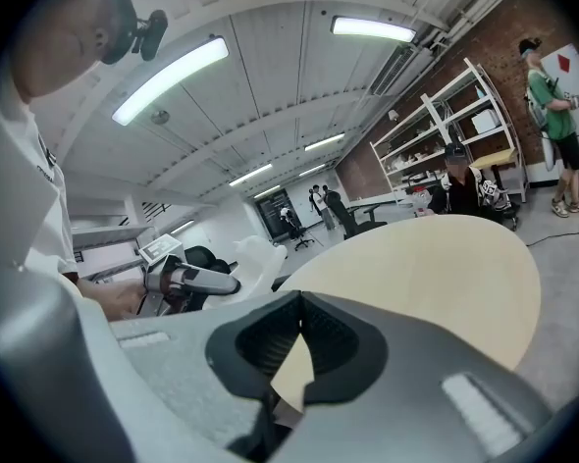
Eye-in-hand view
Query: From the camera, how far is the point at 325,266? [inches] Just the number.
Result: 29
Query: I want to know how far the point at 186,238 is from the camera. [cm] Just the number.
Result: 479
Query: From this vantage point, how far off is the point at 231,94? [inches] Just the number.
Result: 55
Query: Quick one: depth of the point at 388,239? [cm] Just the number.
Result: 63
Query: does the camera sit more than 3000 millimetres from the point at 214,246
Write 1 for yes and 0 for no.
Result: 1
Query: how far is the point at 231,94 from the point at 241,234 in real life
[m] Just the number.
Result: 3.96
